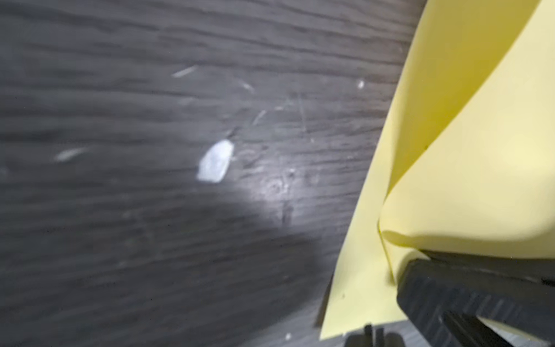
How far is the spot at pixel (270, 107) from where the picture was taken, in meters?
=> 0.084 m.
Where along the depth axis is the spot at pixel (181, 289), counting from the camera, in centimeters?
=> It's roughly 9.0 cm from the lens.
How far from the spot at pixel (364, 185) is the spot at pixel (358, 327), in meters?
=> It's about 0.047 m.
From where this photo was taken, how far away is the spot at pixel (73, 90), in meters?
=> 0.069 m.
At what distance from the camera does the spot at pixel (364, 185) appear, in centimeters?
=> 10.3 cm or so.
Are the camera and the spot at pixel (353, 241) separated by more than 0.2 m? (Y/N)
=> N
